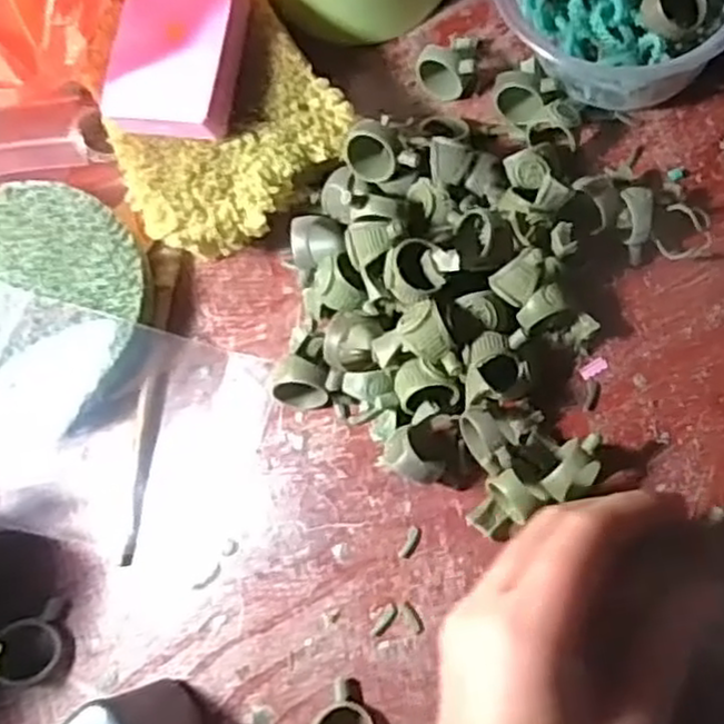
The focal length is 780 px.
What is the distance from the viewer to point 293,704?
328 millimetres

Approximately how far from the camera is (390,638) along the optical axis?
321 millimetres

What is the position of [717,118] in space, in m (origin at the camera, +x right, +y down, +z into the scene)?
(0.166, -0.114, 0.327)

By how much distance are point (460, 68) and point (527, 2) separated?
0.041 m

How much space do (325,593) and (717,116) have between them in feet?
0.893

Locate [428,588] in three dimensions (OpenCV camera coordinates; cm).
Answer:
(3.2, 9.1, 32.1)

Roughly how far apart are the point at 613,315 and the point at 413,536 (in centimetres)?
12.6

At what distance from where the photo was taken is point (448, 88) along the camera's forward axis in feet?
1.178

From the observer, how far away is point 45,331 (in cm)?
36.9

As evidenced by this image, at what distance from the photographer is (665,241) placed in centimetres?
31.9

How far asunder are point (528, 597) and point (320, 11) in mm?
275

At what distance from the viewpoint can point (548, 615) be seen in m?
0.224

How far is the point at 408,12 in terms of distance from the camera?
0.372m

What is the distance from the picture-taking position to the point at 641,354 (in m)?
0.316

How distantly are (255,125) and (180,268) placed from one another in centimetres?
7.5

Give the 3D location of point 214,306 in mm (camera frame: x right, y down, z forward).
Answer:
(-59, -27, 378)

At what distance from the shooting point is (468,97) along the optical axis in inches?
14.32

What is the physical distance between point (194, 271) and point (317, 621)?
6.44 inches
